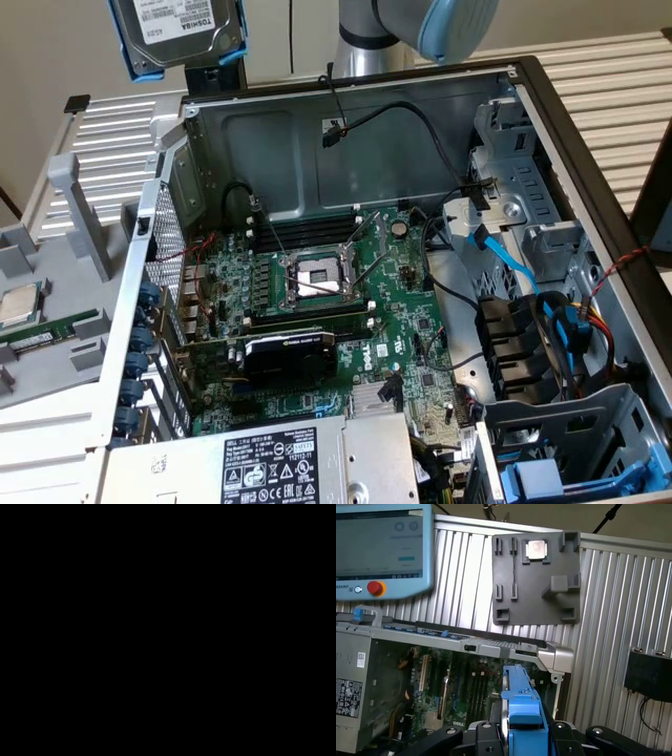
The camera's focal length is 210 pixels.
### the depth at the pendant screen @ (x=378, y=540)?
48.5 centimeters

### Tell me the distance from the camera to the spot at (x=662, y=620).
48.2 centimeters

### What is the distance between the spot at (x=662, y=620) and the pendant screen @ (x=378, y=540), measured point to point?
70.0 centimeters

